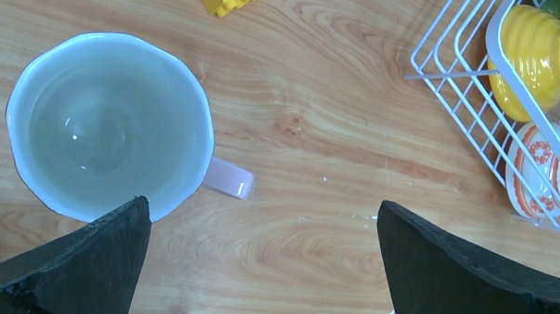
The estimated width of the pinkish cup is 8.1 centimeters.
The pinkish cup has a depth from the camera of 26.2 centimeters.
